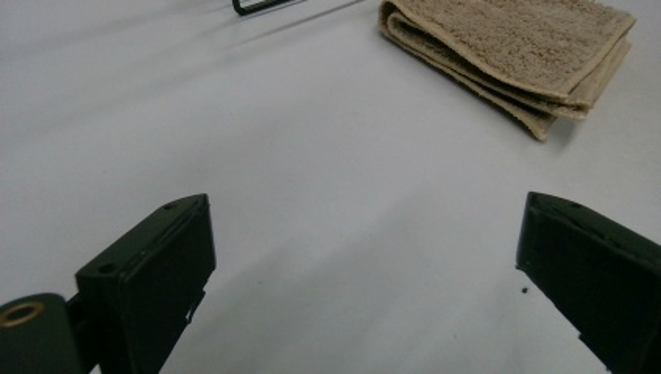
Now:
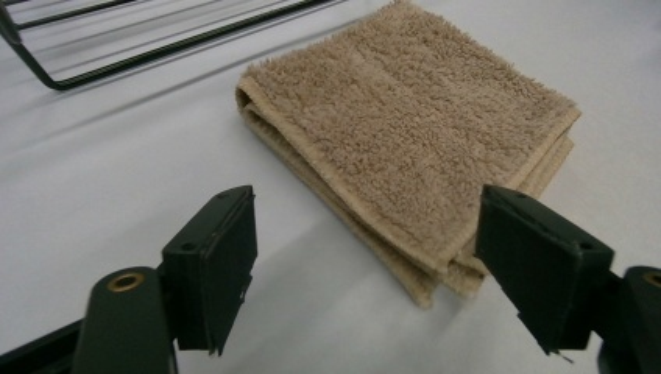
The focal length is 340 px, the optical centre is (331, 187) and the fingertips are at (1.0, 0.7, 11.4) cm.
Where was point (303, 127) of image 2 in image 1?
[438, 23]
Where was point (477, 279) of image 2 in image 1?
[583, 113]
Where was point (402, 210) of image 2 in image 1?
[519, 73]
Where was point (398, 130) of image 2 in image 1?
[503, 29]
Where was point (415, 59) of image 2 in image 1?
out of view
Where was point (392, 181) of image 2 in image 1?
[507, 58]
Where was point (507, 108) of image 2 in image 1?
[576, 20]
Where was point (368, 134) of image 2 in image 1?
[484, 29]
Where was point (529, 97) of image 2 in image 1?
[592, 13]
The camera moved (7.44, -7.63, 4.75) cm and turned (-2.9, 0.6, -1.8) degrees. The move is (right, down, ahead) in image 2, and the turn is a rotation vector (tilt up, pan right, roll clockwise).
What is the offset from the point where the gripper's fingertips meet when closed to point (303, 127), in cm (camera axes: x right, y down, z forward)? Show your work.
In image 1: (438, 23)
Lens distortion: small
Without the rotation = (438, 23) rotated by (2.9, -0.6, 1.8) degrees = (442, 5)
Shift in x = 442 - 303 = 139 px
Pixels from centre = 442 - 331 = 111 px
Depth = (focal length * move right - pixels from centre * move ahead) / shift = (340 * 7.44 - 111 * 4.75) / 139 = (2529.6 - 527.25) / 139 = 2002.35 / 139 = 14.4 cm
Right of the camera = (x - centre x) * depth / focal length = (303 - 331) * 14.4 / 340 = -1.2 cm
Down from the camera = (y - centre y) * depth / focal length = (127 - 187) * 14.4 / 340 = -2.5 cm
Offset = (right, down, depth) - fingertips = (-1.2, -2.5, 14.4) - (1.0, 0.7, 11.4) = (-2.2, -3.2, 3.0) cm
Would closing now pinch that exact spot? no
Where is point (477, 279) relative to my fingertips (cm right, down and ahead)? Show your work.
In image 1: (583, 113)
Lens distortion: small
Without the rotation = (583, 113) rotated by (2.9, -0.6, 1.8) degrees = (583, 103)
Shift in y = 103 - 279 = -176 px
Pixels from centre = 103 - 187 = -84 px
Depth = (focal length * move down - pixels from centre * move ahead) / shift = (340 * (-7.63) - (-84) * 4.75) / (-176) = (-2594.2 - (-399)) / (-176) = -2195.2 / (-176) = 12.5 cm
Right of the camera = (x - centre x) * depth / focal length = (477 - 331) * 12.5 / 340 = 5.4 cm
Down from the camera = (y - centre y) * depth / focal length = (279 - 187) * 12.5 / 340 = 3.4 cm
Offset = (right, down, depth) - fingertips = (5.4, 3.4, 12.5) - (1.0, 0.7, 11.4) = (4.4, 2.7, 1.1) cm
Would closing now pinch that exact spot? no
